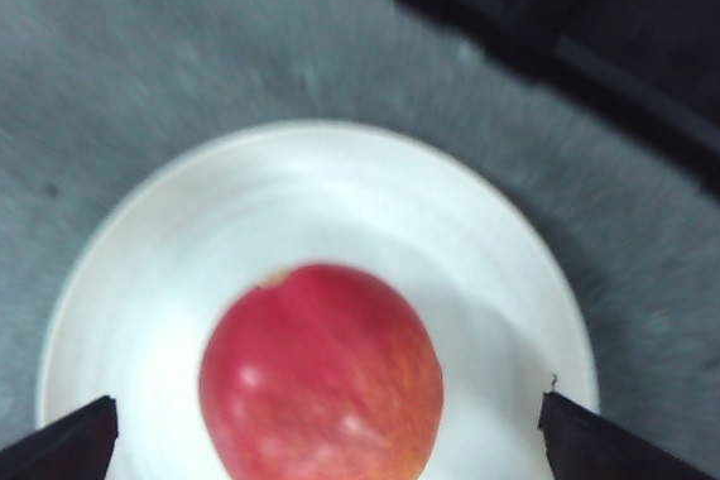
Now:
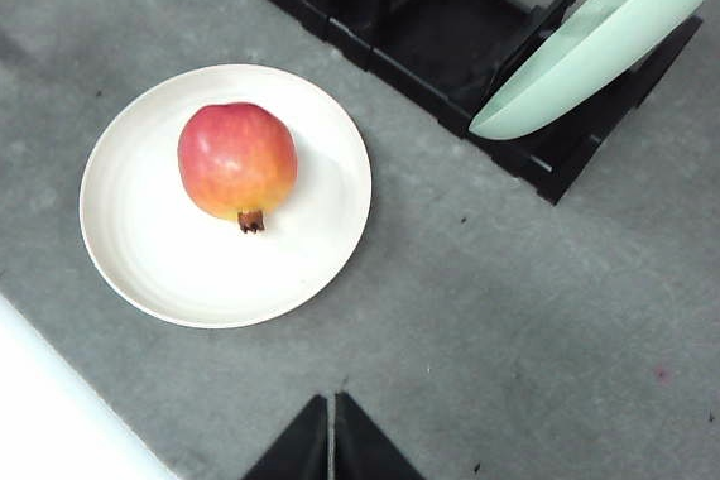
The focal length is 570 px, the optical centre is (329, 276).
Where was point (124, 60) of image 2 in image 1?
[83, 117]
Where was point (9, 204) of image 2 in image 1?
out of view
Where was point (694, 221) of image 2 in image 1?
out of view
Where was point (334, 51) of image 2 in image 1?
[463, 49]
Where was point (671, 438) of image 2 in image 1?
out of view
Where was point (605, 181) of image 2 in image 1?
out of view
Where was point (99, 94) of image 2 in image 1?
[53, 191]
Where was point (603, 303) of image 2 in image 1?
out of view
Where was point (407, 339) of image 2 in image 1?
out of view
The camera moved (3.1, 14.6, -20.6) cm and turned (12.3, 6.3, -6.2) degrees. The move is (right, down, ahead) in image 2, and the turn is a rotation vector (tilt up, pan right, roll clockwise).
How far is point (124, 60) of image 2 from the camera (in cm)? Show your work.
In image 1: (83, 117)
Lens distortion: small
Corrected for the turn = (83, 117) rotated by (-12.3, -6.3, 6.2) degrees = (30, 209)
Parallax in y = 209 - 60 = 149 px
Pixels from centre = 209 - 276 = -67 px
Depth = (focal length * move down - pixels from centre * move ahead) / parallax = (570 * 14.6 - (-67) * (-20.6)) / 149 = (8322 - 1380.2) / 149 = 6941.8 / 149 = 46.6 cm
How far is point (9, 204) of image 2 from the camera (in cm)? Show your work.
In image 1: out of view, so can't triangulate
Estimated depth ~ 42.4 cm
